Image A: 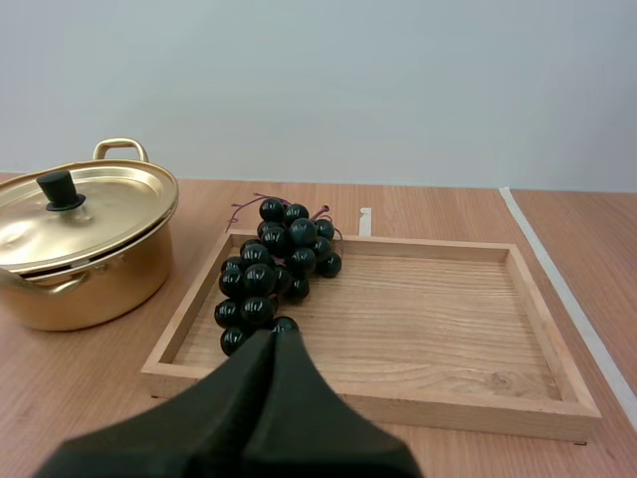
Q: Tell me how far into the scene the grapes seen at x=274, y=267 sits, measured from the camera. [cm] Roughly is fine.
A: ~27cm.
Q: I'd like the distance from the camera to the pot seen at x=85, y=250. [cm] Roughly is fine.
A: ~25cm.
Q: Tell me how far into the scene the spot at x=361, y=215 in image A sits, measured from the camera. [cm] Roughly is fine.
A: ~42cm.
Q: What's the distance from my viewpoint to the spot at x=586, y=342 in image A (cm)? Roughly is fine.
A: ~27cm.
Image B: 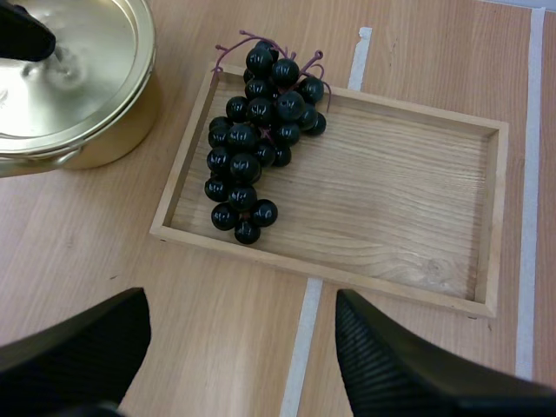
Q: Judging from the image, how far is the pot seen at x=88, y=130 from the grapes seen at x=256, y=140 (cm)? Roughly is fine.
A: ~11cm.
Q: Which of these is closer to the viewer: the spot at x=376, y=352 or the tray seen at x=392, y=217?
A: The spot at x=376, y=352.
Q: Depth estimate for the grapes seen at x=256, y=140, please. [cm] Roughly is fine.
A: ~24cm.
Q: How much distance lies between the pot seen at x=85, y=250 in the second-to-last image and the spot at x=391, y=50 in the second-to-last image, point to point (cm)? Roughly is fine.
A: ~33cm.
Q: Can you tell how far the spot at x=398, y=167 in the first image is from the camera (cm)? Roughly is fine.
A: ~46cm.
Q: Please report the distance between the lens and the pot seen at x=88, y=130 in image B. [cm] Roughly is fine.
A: ~23cm.
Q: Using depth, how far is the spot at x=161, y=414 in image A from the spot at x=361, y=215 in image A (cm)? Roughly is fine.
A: ~37cm.
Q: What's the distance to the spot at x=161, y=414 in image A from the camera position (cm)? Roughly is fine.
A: ~6cm.
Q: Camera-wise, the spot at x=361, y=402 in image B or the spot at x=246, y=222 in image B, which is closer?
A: The spot at x=361, y=402 in image B.
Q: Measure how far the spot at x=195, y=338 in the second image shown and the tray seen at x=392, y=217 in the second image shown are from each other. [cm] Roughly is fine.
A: ~18cm.
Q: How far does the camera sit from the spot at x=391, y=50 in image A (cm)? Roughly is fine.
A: ~39cm.
